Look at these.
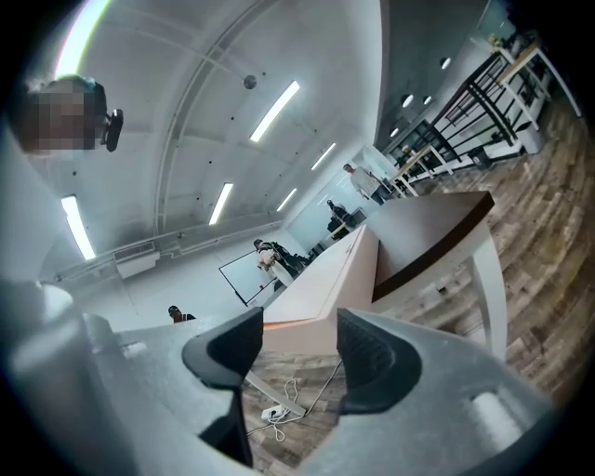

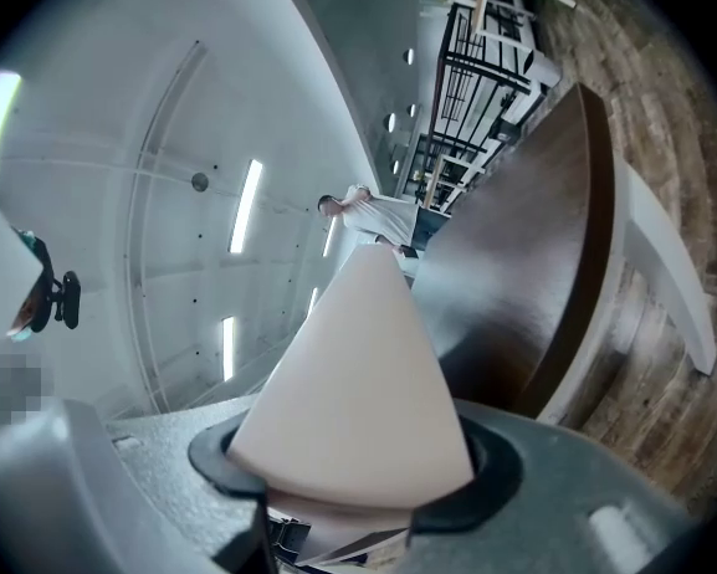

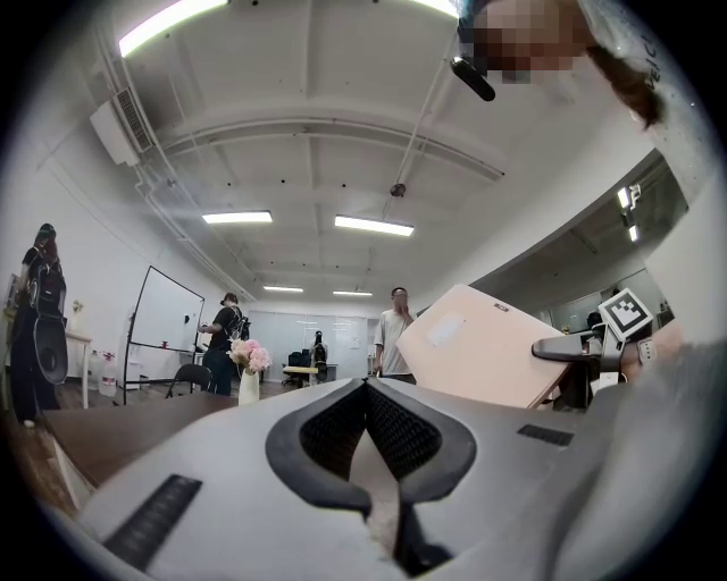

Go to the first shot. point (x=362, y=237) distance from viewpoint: 0.29 metres
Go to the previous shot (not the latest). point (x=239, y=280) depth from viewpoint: 3.52 metres
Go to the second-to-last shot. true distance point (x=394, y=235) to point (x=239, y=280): 3.32 metres
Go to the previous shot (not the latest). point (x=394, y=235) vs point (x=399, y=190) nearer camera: point (x=394, y=235)
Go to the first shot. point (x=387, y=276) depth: 0.21 metres
